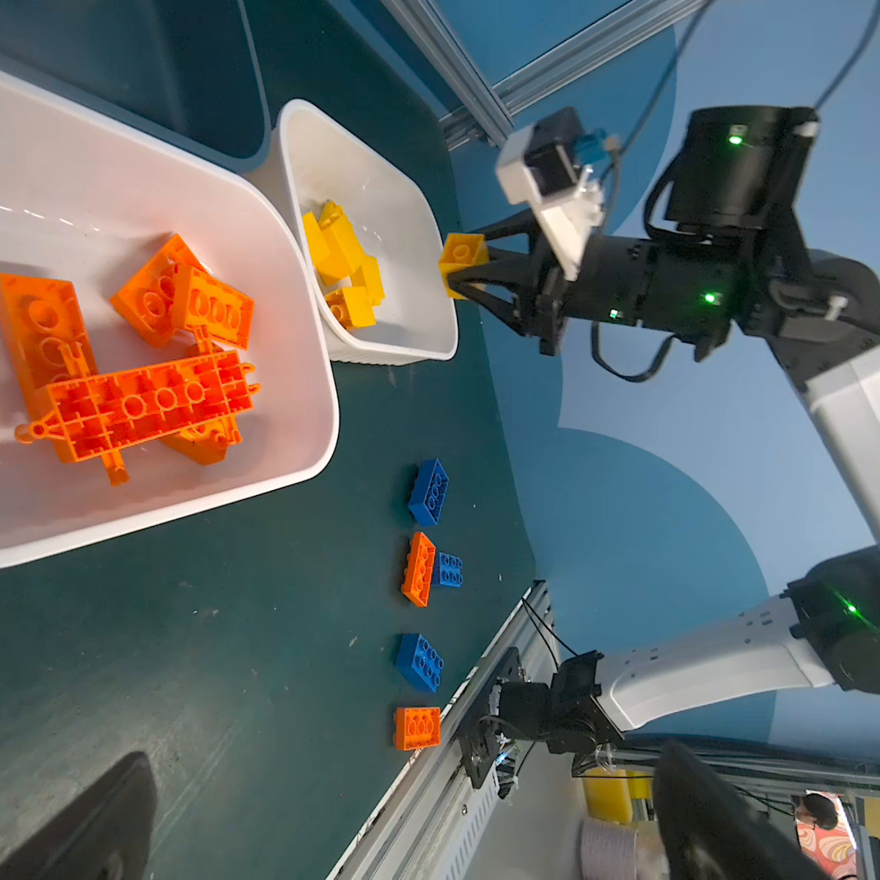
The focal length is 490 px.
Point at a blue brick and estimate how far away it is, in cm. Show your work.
Position in the image: (416, 658)
Edges: (399, 642), (439, 682)
Apparent size = √((439 − 399)² + (682 − 642)²) = 57 px
True size ≈ 5.5 cm
Distance = focal length × true size ÷ apparent size = 490 × 5.5 ÷ 57 = 47.3 cm
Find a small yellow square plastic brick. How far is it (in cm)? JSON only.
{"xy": [466, 251], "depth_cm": 40.3}
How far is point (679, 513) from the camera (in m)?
0.76
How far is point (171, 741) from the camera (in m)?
0.27
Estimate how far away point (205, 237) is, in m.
0.30
